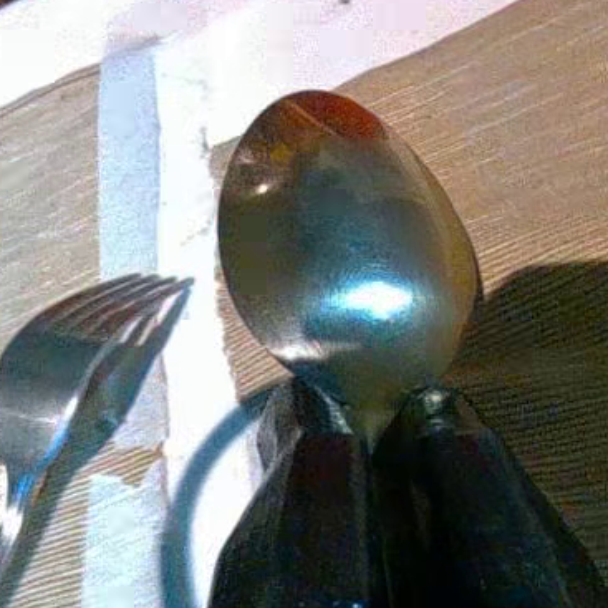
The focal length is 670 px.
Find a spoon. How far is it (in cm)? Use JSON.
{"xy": [347, 250], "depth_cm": 9.8}
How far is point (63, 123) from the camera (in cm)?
22.0
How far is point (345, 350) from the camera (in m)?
0.10
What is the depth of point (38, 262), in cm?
18.2
